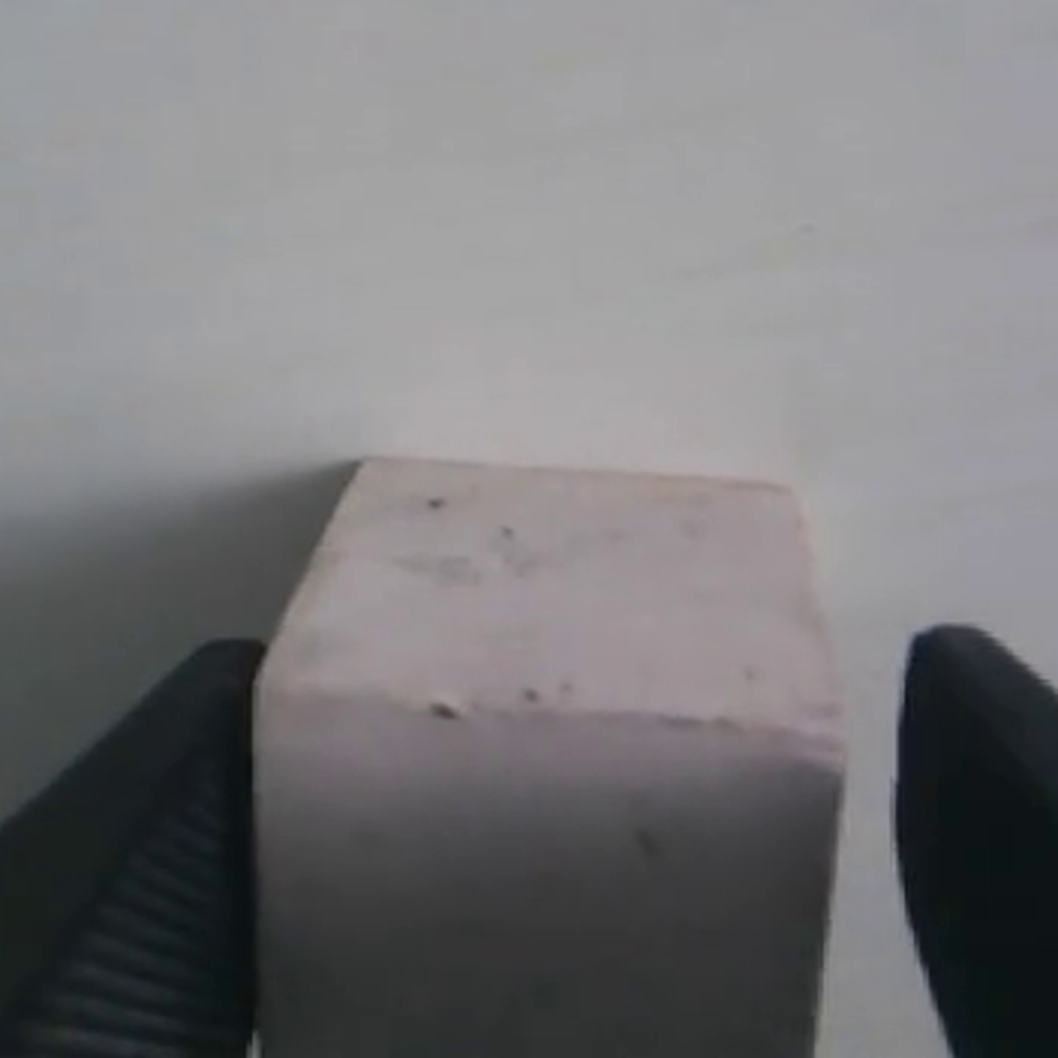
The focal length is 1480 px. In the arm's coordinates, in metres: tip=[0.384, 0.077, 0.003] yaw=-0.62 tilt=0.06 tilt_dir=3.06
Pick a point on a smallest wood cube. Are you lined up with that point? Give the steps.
Smallest wood cube: at (554, 755)
Going straight down, the gripper lands at: (594, 748)
Offset right in the image ≈ -0.003 m
Offset up in the image ≈ 0.014 m
Image right, in the arm's axes = (cos(yaw), sin(yaw)) = (cos(-0.62), sin(-0.62)) = (0.814, -0.581)
Image up, in the arm's axes = (-sin(yaw), cos(yaw)) = (0.581, 0.814)
Move = offset right × image right + offset up × image up = -0.003 × (0.814, -0.581) + 0.014 × (0.581, 0.814) = (0.006, 0.013) m
Target = tip + move = (0.384, 0.077) + (0.006, 0.013) = (0.390, 0.090) m
Length of the move = √(0.006² + 0.013²) = 0.014 m
Lined up (within 0.02 m)? 0.014 < 0.02, so yes
